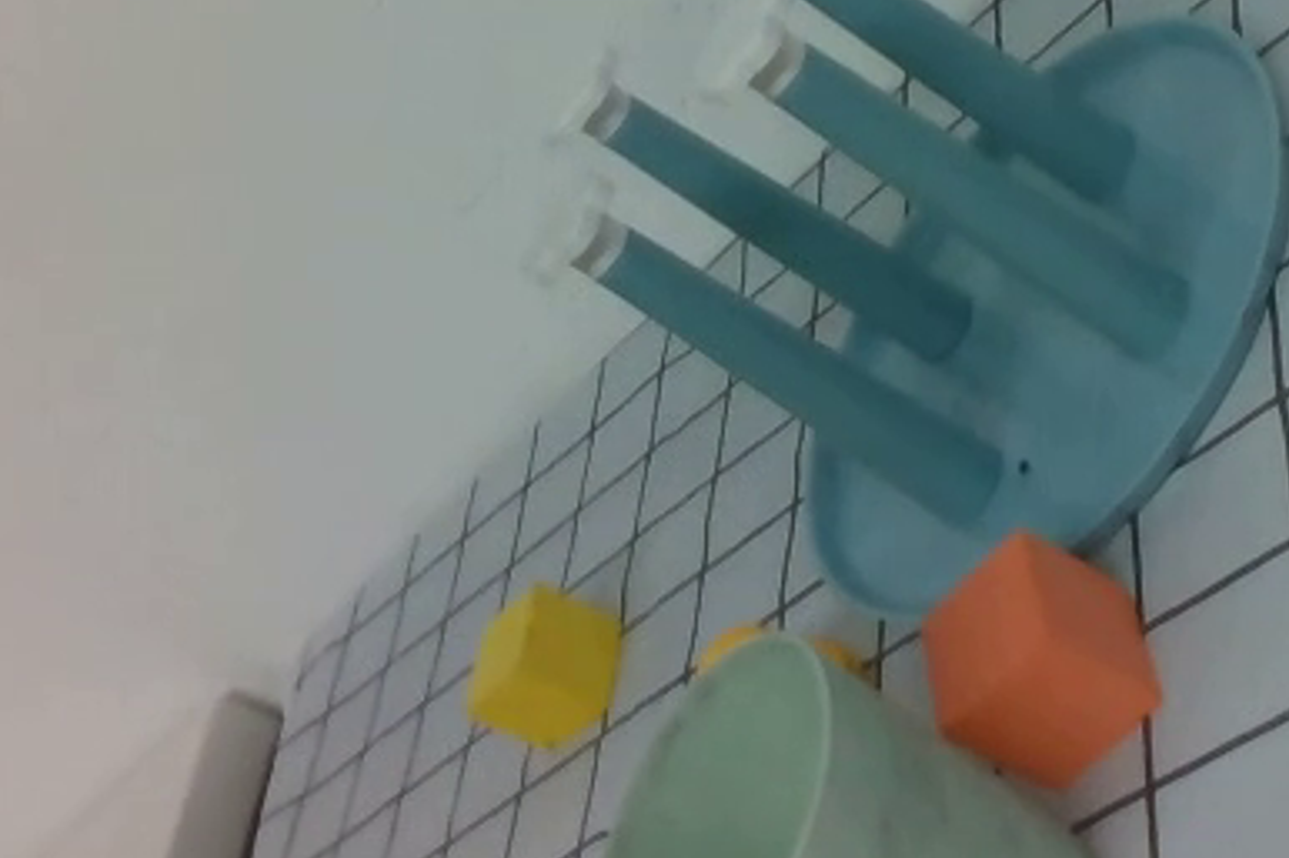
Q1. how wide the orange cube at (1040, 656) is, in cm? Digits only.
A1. 5

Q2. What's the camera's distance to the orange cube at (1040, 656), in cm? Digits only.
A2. 41

